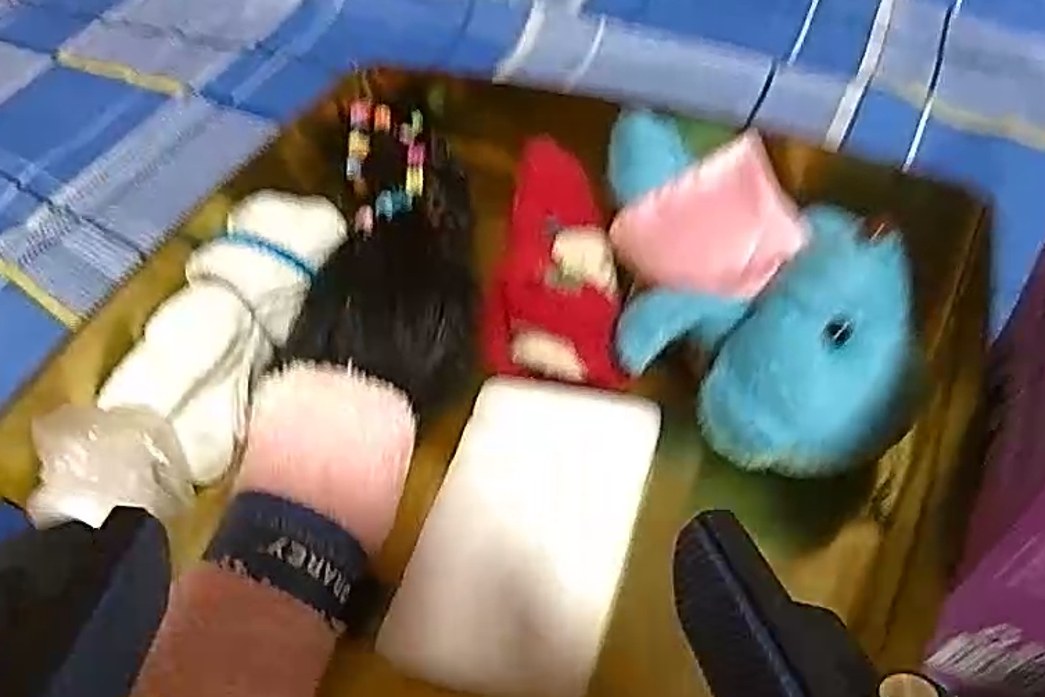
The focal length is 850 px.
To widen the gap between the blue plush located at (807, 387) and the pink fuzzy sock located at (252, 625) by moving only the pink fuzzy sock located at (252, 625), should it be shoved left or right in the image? left
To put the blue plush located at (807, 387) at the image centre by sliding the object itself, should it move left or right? left
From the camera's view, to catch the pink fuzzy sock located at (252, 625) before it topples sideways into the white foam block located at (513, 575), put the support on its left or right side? right
